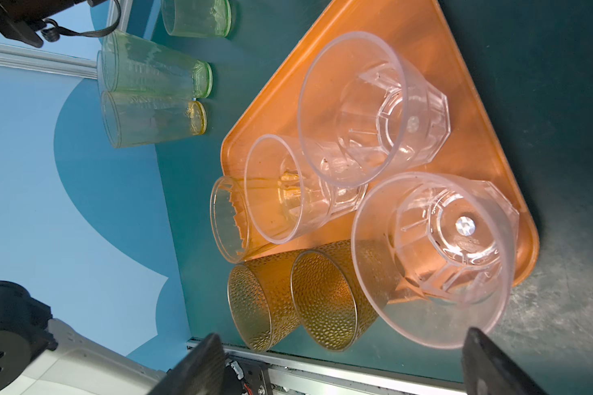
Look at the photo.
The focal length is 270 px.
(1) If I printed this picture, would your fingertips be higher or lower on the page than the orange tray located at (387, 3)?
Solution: Lower.
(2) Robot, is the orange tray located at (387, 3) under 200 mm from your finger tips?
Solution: No.
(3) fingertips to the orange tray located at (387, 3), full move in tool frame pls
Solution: 48 mm right / 116 mm up / 220 mm forward.
